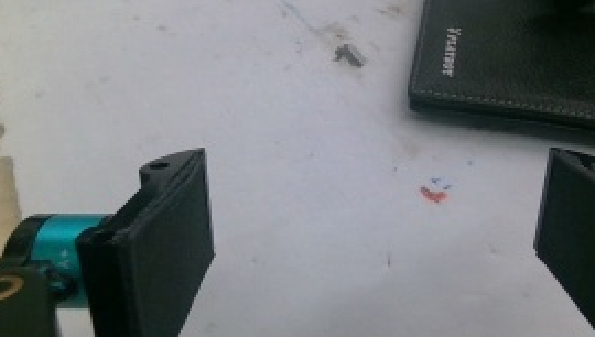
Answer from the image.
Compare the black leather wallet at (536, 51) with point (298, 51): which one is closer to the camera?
black leather wallet at (536, 51)
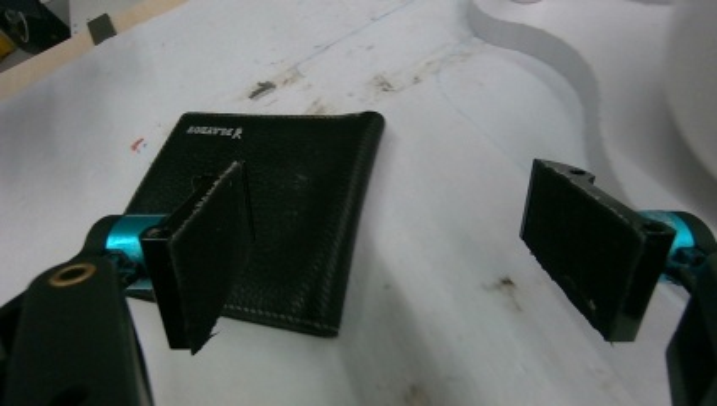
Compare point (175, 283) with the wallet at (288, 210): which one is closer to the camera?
point (175, 283)
